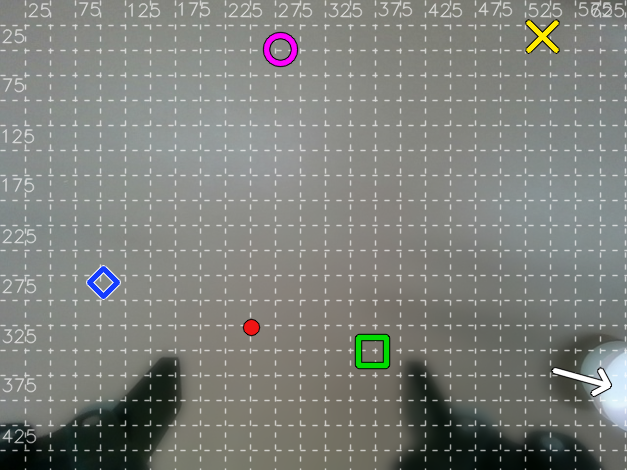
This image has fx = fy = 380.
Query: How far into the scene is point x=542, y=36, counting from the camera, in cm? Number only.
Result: 52.1
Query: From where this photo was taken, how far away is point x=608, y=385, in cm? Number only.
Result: 50.4
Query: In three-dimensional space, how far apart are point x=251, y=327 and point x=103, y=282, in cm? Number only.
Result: 25.3
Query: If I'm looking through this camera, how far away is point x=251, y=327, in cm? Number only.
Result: 59.7
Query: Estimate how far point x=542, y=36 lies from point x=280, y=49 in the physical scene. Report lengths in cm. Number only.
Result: 36.7
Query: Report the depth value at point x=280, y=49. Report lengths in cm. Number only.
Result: 55.3
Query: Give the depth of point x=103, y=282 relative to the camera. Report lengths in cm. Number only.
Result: 61.1
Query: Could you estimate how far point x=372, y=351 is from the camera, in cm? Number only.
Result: 58.3
